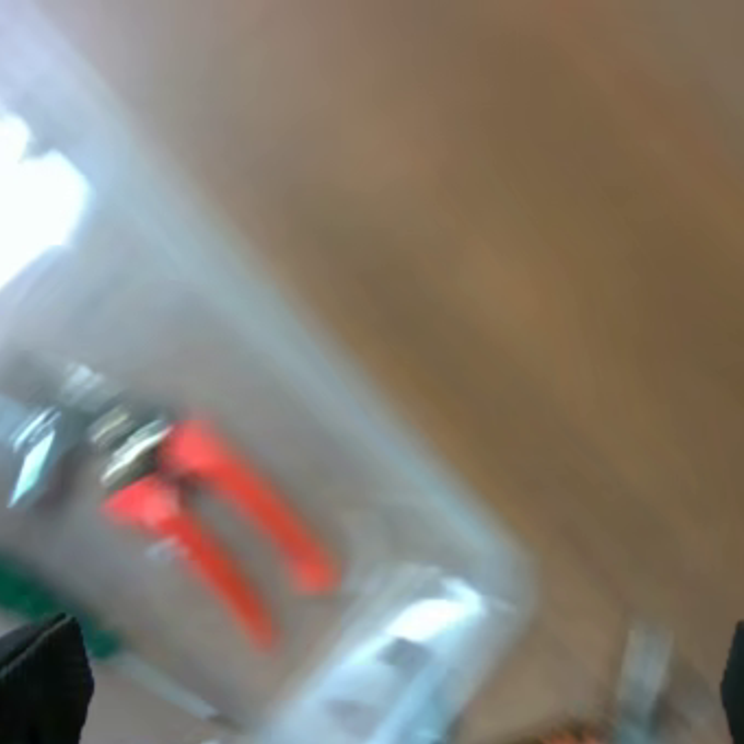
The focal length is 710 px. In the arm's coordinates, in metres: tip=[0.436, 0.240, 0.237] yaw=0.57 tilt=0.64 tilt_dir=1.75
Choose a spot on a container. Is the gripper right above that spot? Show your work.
Container: pixel (5, 274)
Spot straight below the gripper: (262, 544)
Error right in the image: about -0.116 m
Error up in the image: about 0.119 m
Image right, in the arm's axes = (cos(yaw), sin(yaw)) = (cos(0.57), sin(0.57)) = (0.842, 0.540)
Image up, in the arm's axes = (-sin(yaw), cos(yaw)) = (-0.540, 0.842)
Move = error right * image right + error up * image up = -0.116 * (0.842, 0.540) + 0.119 * (-0.540, 0.842) = (-0.162, 0.038) m
New position = tip + move = (0.436, 0.240) + (-0.162, 0.038) = (0.274, 0.278) m
Length of the move = sqrt((-0.162)^2 + 0.038^2) = 0.166 m
Lined up (within 0.02 m)? 0.166 >= 0.02, so no
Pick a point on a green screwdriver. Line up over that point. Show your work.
Green screwdriver: pixel (1, 578)
Spot straight below the gripper: (262, 544)
Error right in the image: about -0.108 m
Error up in the image: about -0.014 m
Image right, in the arm's axes = (cos(yaw), sin(yaw)) = (cos(0.57), sin(0.57)) = (0.842, 0.540)
Image up, in the arm's axes = (-sin(yaw), cos(yaw)) = (-0.540, 0.842)
Move = error right * image right + error up * image up = -0.108 * (0.842, 0.540) + (-0.014) * (-0.540, 0.842) = (-0.083, -0.070) m
New position = tip + move = (0.436, 0.240) + (-0.083, -0.070) = (0.353, 0.170) m
Length of the move = sqrt((-0.083)^2 + (-0.070)^2) = 0.109 m
Lined up before the move (within 0.02 m)? 0.109 >= 0.02, so no
